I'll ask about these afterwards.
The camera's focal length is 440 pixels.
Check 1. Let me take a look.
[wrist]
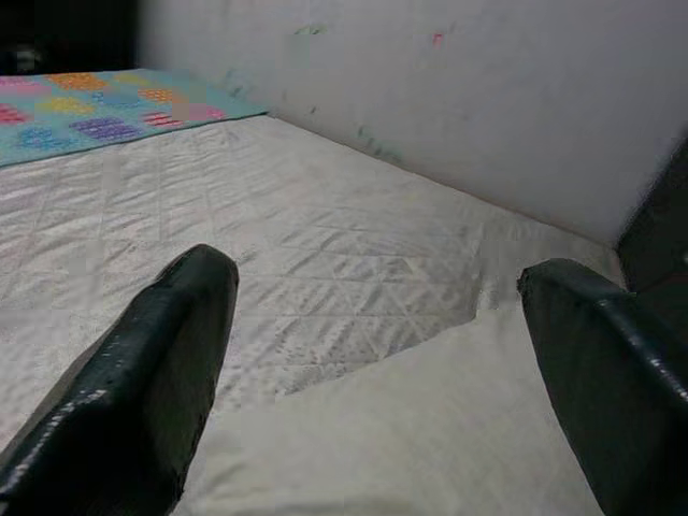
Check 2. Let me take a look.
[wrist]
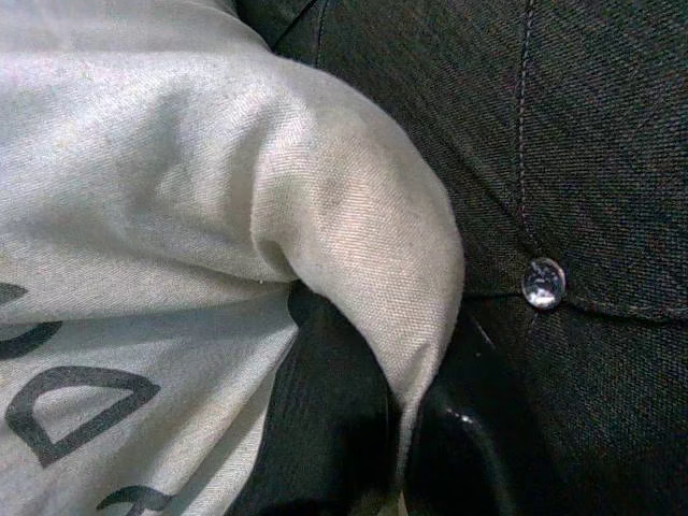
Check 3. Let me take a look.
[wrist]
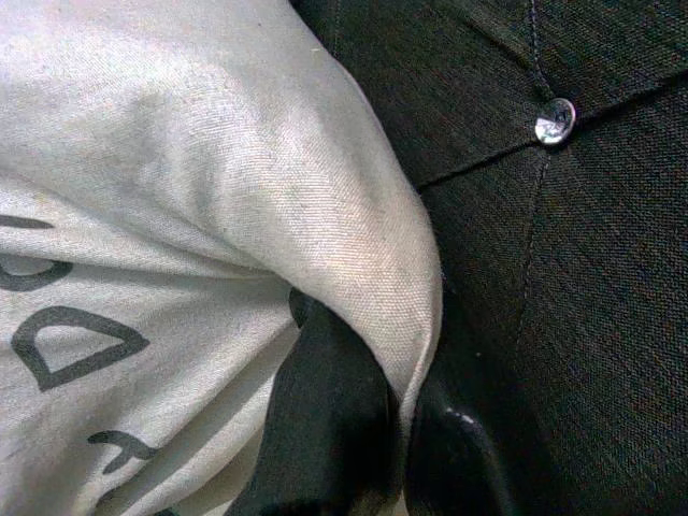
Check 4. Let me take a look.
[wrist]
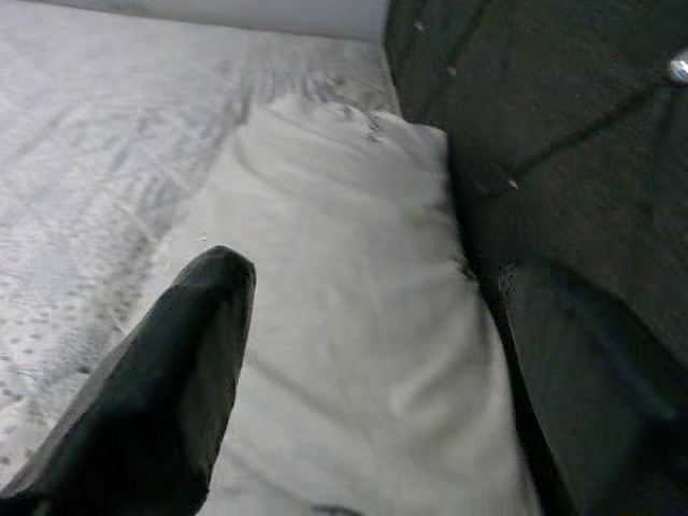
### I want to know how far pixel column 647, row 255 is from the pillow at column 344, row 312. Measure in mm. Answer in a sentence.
The vector from pixel column 647, row 255 to the pillow at column 344, row 312 has a length of 190 millimeters.

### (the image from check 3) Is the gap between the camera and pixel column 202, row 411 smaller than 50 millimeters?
No.

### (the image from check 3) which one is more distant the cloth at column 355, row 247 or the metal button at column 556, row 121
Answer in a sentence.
When the cloth at column 355, row 247 and the metal button at column 556, row 121 are compared by camera distance, the farther is the metal button.

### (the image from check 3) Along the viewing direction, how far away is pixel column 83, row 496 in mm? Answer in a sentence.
The camera depth at pixel column 83, row 496 is 106 millimeters.

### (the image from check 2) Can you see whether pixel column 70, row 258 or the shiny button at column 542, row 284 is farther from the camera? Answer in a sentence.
Out of pixel column 70, row 258 and the shiny button at column 542, row 284, the one further from the camera is the shiny button at column 542, row 284.

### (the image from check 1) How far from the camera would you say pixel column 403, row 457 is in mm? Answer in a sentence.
Pixel column 403, row 457 has a depth from the camera of 335 millimeters.

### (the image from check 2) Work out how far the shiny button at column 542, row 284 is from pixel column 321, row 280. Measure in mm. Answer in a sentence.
The Euclidean distance from the shiny button at column 542, row 284 to pixel column 321, row 280 measures 74 millimeters.

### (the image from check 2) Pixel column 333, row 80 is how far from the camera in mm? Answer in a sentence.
The z-distance from the camera to pixel column 333, row 80 is 74 millimeters.

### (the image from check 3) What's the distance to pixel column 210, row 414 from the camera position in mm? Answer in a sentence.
The camera sees pixel column 210, row 414 at a depth of 103 millimeters.

